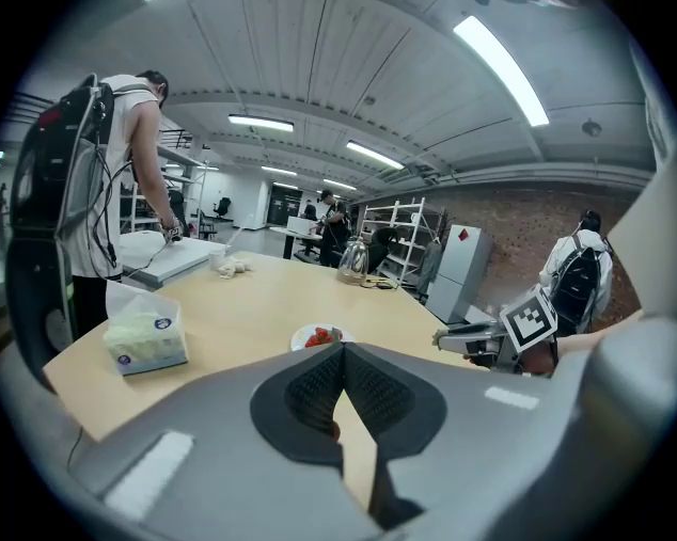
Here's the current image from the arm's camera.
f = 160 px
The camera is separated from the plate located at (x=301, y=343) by 1.1 feet.
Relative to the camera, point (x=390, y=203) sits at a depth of 15.9 feet.
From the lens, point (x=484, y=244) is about 6.1 feet away.
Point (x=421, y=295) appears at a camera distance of 9.3 feet.
